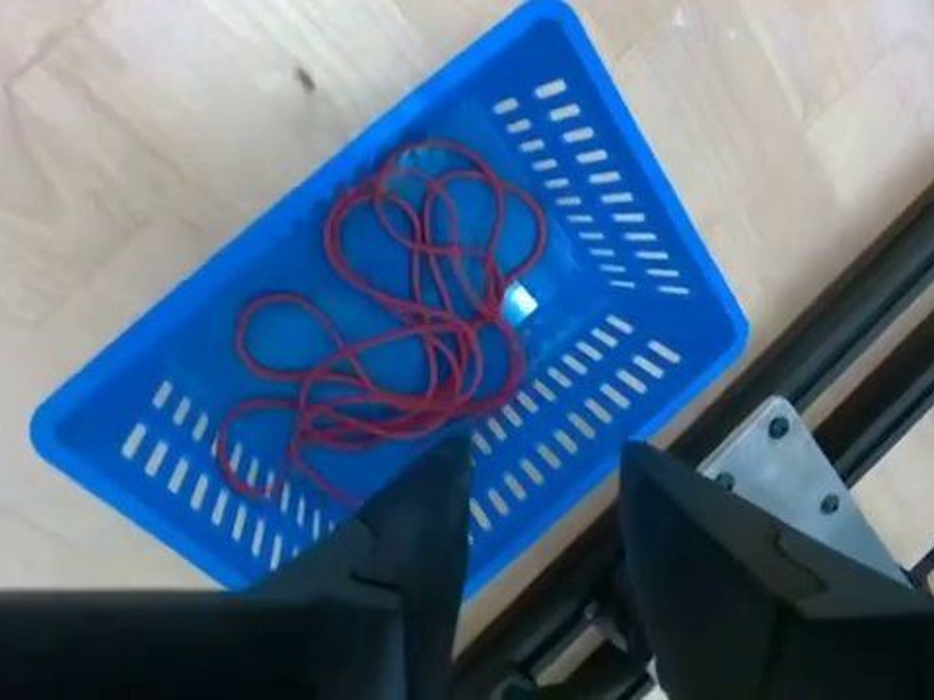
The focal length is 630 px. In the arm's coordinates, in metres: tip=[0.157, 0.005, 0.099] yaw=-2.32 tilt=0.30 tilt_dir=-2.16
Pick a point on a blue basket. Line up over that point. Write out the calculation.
Blue basket: pixel (394, 391)
Where the gripper would land: (427, 312)
Gap right in the image: about -0.012 m
Gap up in the image: about -0.026 m
Image right, in the arm's axes = (cos(yaw), sin(yaw)) = (cos(-2.32), sin(-2.32)) = (-0.681, -0.732)
Image up, in the arm's axes = (-sin(yaw), cos(yaw)) = (0.732, -0.681)
Move = gap right * image right + gap up * image up = -0.012 * (-0.681, -0.732) + (-0.026) * (0.732, -0.681) = (-0.011, 0.026) m
Target = tip + move = (0.157, 0.005) + (-0.011, 0.026) = (0.146, 0.031) m
Distance to move = sqrt((-0.011)^2 + 0.026^2) = 0.028 m
Lined up to begin with (within 0.02 m)? 0.028 >= 0.02, so no
